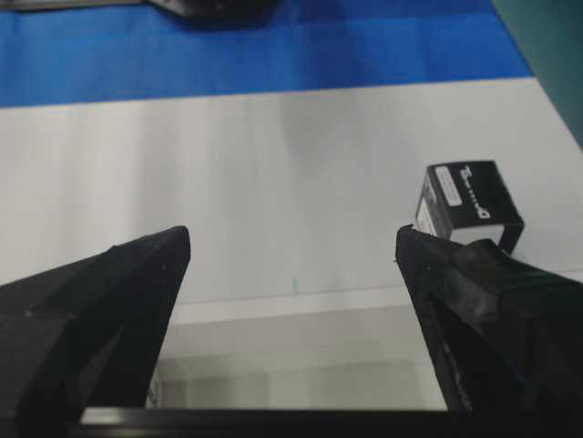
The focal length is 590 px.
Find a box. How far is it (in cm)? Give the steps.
Position in the image: (466, 205)
Edges: (421, 190), (517, 210)
Apparent span = √((517 - 421)² + (210 - 190)²) = 98 px
True span ≈ 6.5 cm
Distance from the camera = focal length × true span / apparent span = 590 × 6.5 / 98 = 39.1 cm
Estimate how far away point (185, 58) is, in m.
0.718
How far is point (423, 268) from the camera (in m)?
0.133
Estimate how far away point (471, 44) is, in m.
0.745
